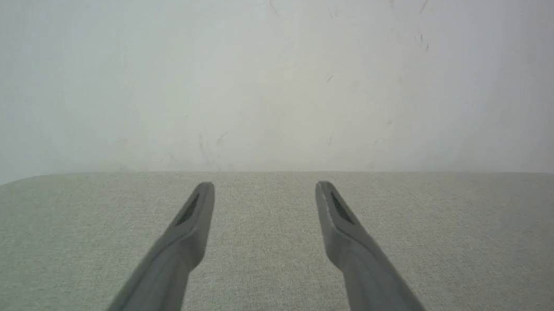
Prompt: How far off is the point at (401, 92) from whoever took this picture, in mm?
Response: Somewhere near 519mm.

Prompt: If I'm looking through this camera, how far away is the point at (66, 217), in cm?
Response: 29cm.

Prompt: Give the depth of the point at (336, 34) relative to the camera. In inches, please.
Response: About 18in.

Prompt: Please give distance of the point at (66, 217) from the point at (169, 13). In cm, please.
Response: approx 32cm

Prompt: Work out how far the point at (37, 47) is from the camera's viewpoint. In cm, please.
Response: I'd estimate 38cm.

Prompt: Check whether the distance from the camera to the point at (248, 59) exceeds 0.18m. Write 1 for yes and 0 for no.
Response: 1

